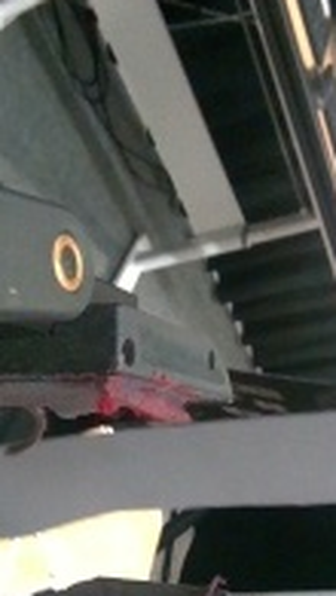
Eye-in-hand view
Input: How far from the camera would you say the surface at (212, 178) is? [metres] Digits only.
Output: 1.93
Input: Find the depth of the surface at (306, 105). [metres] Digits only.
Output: 1.15
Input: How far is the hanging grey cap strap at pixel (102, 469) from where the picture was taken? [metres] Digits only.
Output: 0.15
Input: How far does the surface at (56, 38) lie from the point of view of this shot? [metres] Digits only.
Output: 2.05
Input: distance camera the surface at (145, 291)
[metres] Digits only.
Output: 2.23
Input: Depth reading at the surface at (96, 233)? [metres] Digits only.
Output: 2.02
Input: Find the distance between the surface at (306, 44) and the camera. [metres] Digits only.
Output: 1.36
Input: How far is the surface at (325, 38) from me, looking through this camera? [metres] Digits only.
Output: 1.53
